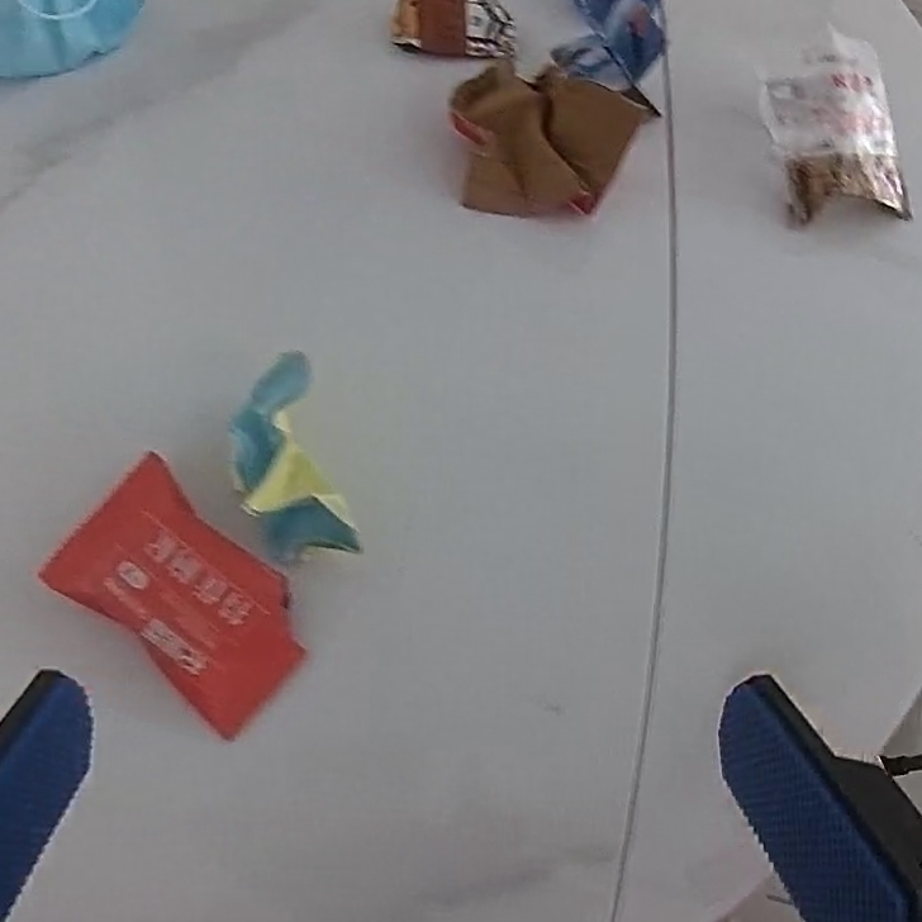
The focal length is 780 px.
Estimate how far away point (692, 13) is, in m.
0.39
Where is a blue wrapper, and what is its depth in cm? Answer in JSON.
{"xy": [616, 14], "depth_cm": 32.4}
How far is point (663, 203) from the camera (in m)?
0.32
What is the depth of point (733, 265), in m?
0.31
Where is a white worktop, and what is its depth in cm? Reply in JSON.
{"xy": [445, 438], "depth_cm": 27.2}
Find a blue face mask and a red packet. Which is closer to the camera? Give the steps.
Blue face mask: pixel (46, 1), depth ~ 30.6 cm
Red packet: pixel (172, 597), depth ~ 22.7 cm
Compare the depths: 22.7 < 30.6
Closer: red packet
